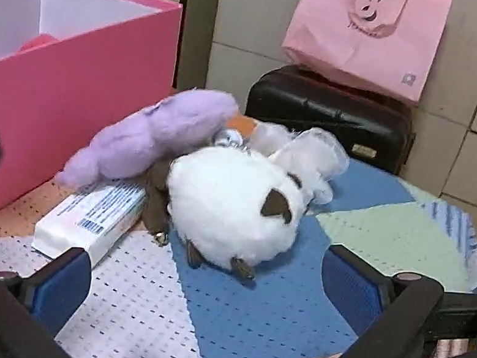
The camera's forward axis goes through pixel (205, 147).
Q1. Find the white plush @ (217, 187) in the camera frame (x right, y down, z forward) and report its coordinates in mm.
A1. 8, 19, 269

